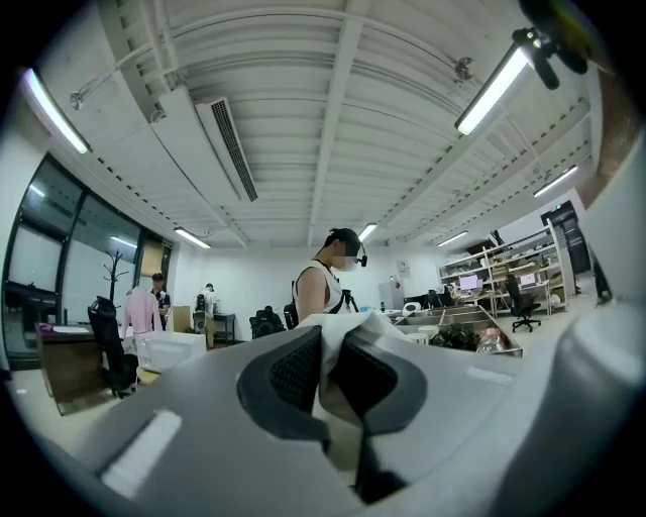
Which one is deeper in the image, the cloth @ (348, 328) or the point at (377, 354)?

The cloth @ (348, 328).

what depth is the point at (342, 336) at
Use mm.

89 mm.

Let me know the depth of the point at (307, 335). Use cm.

8.9 cm.

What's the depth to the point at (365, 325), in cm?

9.9 cm.

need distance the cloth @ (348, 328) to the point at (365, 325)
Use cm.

1.5 cm.

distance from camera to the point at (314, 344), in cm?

9.1 cm.

